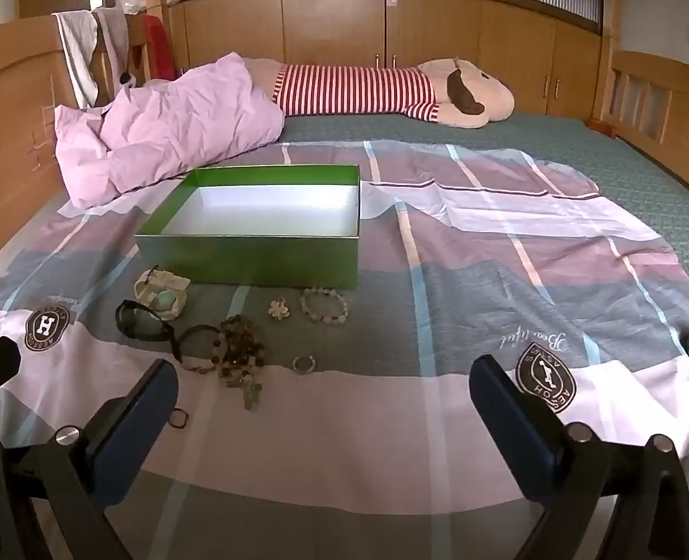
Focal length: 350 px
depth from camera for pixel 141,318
approximately 0.36 m
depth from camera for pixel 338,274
approximately 0.39 m
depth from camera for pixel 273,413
approximately 0.28 m
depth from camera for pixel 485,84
approximately 0.95 m
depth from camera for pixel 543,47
approximately 1.05 m
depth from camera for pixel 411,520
approximately 0.21 m
